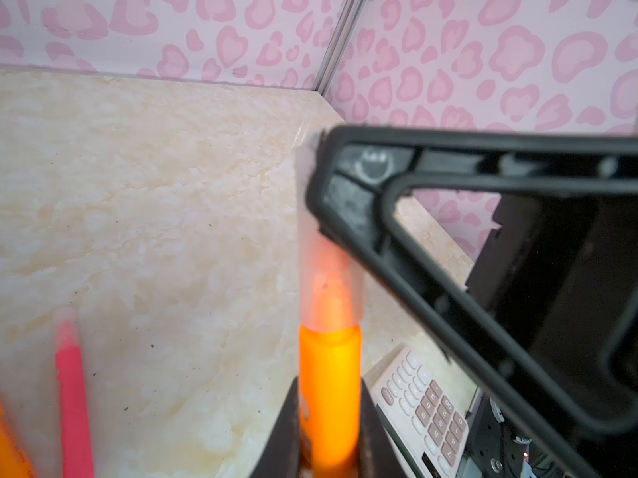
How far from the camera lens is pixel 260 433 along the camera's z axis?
0.838 ft

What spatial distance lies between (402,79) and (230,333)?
2.186 ft

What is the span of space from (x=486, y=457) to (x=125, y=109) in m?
0.669

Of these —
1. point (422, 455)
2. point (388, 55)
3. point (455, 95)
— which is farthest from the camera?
point (388, 55)

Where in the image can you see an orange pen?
(328,393)

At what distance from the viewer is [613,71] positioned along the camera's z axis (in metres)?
0.431

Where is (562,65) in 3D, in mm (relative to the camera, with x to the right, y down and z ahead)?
(439, -292, 469)

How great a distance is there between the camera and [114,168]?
35.0cm

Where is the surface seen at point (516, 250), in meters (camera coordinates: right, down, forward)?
(0.054, 0.003, 0.072)

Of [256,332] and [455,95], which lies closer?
[256,332]

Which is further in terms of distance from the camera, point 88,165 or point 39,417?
point 88,165

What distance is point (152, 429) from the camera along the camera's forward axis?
22.7 centimetres

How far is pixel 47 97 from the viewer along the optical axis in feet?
1.211

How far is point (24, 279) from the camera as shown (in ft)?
0.813

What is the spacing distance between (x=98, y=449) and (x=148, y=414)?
1.38 inches

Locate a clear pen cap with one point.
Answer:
(326, 257)

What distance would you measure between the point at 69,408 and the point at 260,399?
0.147m

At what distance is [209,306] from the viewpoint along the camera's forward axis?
0.991 feet

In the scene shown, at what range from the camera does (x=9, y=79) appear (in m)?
0.360
